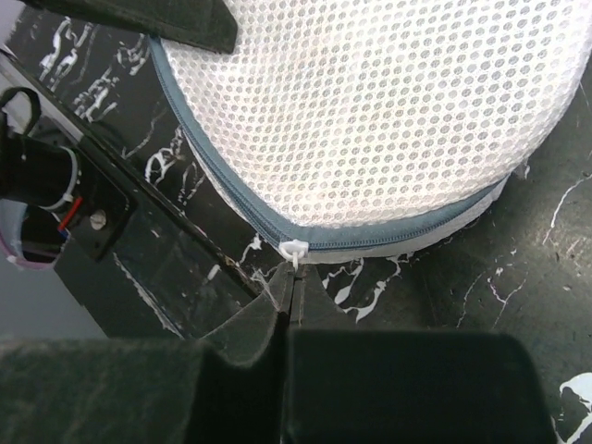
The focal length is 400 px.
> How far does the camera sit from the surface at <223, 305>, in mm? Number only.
309
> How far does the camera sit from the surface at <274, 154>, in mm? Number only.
149
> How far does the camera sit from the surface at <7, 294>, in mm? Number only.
446
